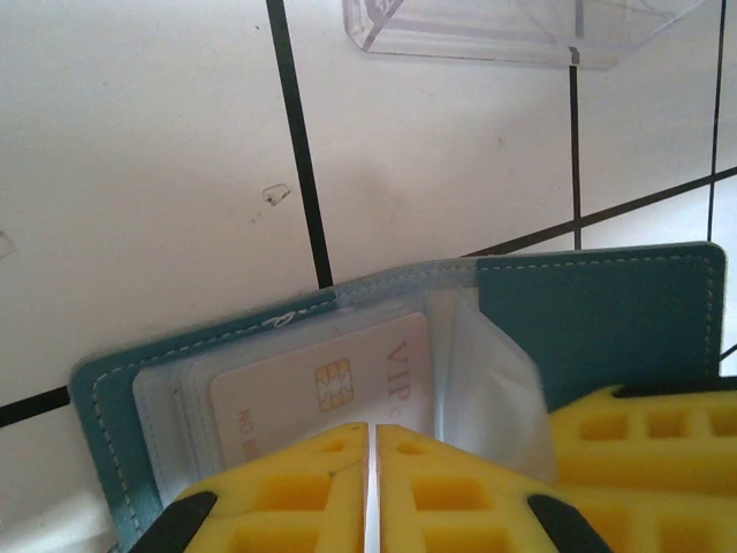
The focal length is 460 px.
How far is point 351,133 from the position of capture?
11.1 centimetres

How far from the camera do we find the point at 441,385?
12.6cm

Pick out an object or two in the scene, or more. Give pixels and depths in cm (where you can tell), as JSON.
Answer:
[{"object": "clear tray", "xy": [484, 39]}, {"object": "pale card", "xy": [324, 381], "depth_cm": 10.3}]

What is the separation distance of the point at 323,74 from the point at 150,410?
0.268 ft

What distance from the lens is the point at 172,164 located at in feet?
0.301

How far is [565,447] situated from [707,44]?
0.614ft

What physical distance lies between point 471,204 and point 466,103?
0.028m

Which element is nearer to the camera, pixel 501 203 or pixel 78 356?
pixel 78 356

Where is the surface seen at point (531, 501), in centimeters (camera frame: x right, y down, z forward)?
(2.2, 3.0, 6.1)

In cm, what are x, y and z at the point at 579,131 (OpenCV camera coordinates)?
(7.3, -5.0, 15.4)

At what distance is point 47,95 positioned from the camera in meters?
0.079

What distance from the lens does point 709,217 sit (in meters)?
0.213

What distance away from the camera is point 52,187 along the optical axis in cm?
8.2

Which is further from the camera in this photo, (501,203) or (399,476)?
(501,203)

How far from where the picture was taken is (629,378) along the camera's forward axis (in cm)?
12.7

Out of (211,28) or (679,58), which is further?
(679,58)

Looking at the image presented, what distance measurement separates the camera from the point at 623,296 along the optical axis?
124 millimetres

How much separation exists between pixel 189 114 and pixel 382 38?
5.0 centimetres
